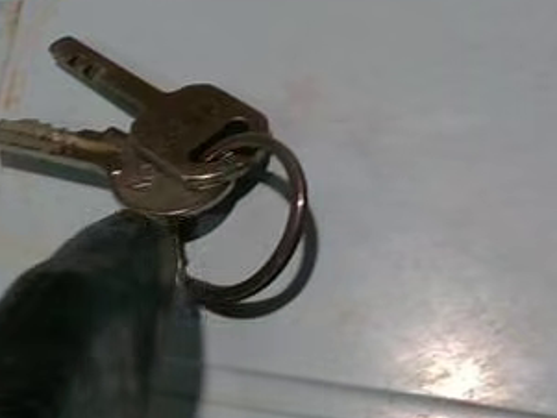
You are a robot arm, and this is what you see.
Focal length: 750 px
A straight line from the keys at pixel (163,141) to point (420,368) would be 53 mm long.
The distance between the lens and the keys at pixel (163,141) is 120 mm.
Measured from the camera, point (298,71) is 127 mm away.
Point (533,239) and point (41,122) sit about 82 mm from each other.
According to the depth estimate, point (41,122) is 128 mm from the camera.
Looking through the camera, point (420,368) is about 100 mm away.
